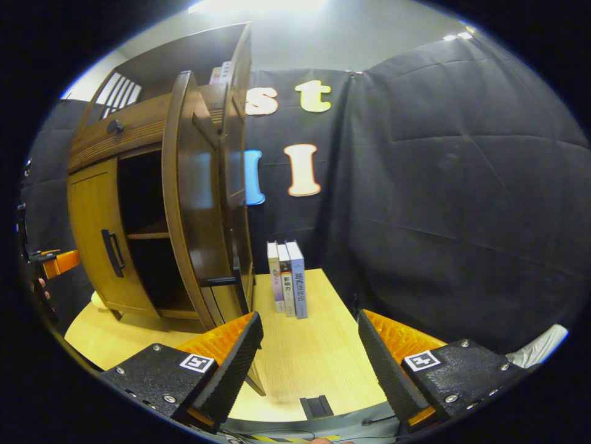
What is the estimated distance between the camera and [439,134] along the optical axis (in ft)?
1.57

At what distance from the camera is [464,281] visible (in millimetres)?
410

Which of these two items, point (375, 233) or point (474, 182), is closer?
point (474, 182)

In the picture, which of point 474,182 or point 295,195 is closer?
point 474,182

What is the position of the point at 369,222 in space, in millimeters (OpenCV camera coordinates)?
(315, 1, 798)

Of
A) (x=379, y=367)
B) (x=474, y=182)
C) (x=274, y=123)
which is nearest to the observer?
(x=379, y=367)

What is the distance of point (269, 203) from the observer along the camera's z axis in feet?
2.84

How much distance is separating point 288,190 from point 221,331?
81.4 cm

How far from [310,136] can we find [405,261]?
76.2 centimetres

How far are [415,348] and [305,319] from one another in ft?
1.51

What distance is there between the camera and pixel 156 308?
12.95 inches

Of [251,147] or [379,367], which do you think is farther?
[251,147]

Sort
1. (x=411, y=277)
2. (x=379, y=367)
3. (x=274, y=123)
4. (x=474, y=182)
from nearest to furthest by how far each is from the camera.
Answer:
1. (x=379, y=367)
2. (x=474, y=182)
3. (x=411, y=277)
4. (x=274, y=123)

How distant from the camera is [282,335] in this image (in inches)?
16.21

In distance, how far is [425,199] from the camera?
1.837ft

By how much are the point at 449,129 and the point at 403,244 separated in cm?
50.9

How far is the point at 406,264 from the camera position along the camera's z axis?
620mm

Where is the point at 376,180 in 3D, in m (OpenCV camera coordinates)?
(0.338, -0.201, 0.759)

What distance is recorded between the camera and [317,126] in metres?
0.88

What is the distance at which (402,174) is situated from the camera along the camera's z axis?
641 millimetres

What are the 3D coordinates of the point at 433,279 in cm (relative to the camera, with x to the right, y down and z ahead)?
(45.9, 21.6, 51.3)

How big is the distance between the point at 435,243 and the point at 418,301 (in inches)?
9.84

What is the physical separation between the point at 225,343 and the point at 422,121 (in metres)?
0.84
